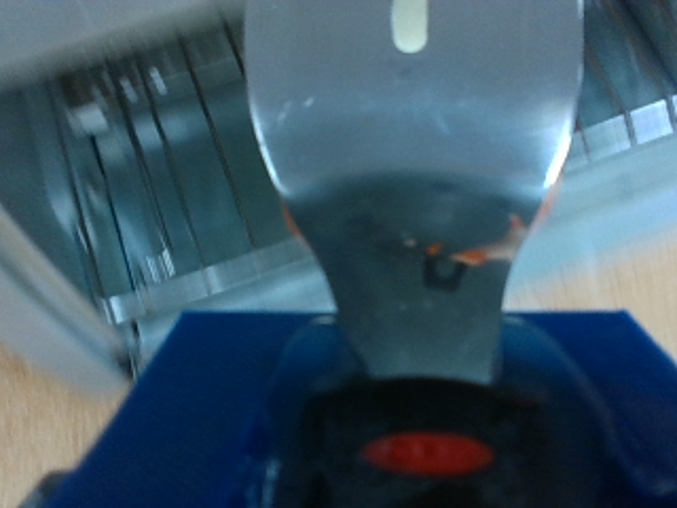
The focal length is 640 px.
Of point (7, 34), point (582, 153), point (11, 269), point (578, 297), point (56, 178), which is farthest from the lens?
point (578, 297)

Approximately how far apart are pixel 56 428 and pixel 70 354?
133 mm

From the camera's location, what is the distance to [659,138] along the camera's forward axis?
26.4cm

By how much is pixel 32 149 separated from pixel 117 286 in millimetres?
52

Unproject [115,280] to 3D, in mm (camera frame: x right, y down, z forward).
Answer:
(-81, 10, 226)

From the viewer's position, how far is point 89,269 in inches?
8.68

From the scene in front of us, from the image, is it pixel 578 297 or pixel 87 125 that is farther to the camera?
pixel 578 297

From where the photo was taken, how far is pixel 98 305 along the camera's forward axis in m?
0.217

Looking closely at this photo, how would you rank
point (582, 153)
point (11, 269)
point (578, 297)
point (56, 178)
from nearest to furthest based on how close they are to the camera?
point (11, 269)
point (56, 178)
point (582, 153)
point (578, 297)

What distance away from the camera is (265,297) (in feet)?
0.870

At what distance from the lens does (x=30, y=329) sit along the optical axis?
19.8 centimetres

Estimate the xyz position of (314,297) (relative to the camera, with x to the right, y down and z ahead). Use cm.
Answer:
(-1.5, 1.9, 26.8)

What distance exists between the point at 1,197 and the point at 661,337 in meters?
0.319

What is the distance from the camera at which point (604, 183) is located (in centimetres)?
27.2

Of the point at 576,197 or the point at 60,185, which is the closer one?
the point at 60,185

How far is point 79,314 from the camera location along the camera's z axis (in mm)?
209

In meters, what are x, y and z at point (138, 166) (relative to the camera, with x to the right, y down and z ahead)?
(-0.089, -0.037, 0.275)

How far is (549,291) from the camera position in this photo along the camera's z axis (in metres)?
0.358

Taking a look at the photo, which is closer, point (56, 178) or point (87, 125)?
point (56, 178)

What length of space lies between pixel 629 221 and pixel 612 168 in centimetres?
3.8

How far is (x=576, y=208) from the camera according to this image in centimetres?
28.1

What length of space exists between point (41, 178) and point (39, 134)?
19 millimetres

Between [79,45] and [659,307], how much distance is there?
32.1 centimetres
